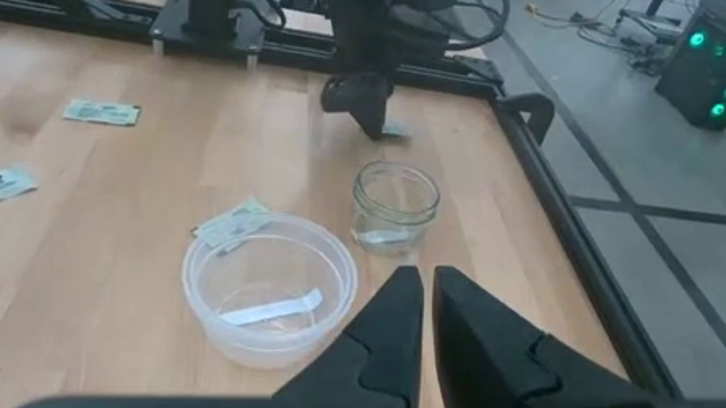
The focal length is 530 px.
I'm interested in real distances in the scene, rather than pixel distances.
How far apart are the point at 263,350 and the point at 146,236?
0.498 ft

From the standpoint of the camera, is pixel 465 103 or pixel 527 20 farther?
pixel 527 20

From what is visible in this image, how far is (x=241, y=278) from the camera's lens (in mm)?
370

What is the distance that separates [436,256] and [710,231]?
2251mm

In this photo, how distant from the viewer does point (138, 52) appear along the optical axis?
61.0 centimetres

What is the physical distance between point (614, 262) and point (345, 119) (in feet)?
5.403

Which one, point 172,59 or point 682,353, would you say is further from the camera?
point 682,353

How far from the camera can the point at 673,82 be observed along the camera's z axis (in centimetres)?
321.1

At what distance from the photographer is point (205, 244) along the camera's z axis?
13.20 inches

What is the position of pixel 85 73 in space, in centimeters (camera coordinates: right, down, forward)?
(-28.8, -13.5, 55.3)

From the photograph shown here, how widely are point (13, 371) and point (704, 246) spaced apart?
241.1 centimetres

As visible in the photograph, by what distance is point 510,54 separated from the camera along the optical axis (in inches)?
130.35

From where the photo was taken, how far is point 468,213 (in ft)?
1.646

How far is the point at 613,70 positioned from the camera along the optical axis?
3.446m

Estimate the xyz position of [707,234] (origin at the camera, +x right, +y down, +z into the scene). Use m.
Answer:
(1.454, 0.131, 2.177)

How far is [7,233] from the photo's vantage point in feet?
1.225

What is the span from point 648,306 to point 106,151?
180.2cm

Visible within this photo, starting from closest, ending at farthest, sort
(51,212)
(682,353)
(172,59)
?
(51,212) → (172,59) → (682,353)

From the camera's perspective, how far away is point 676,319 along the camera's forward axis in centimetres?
173.1

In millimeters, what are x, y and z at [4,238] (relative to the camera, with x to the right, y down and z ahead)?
(-250, 24, 369)

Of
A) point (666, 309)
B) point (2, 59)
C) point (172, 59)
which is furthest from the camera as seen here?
point (666, 309)

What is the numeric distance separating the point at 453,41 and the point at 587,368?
482mm
